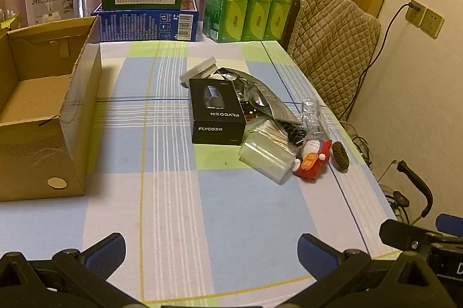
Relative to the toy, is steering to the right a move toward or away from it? Toward
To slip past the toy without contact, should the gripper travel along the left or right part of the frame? Left
